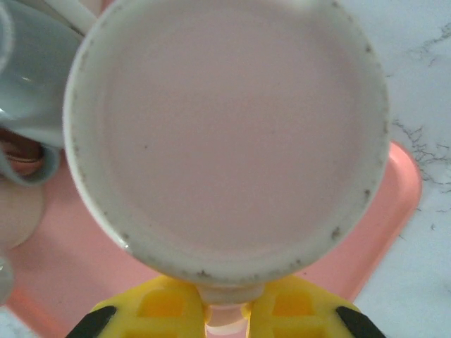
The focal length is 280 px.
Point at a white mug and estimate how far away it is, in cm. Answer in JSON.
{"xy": [226, 122], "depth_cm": 6.2}
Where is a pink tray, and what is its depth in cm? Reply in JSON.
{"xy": [69, 267], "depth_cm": 22.4}
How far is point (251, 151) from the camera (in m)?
0.061
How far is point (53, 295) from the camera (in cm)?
22.3
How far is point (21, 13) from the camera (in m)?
0.137
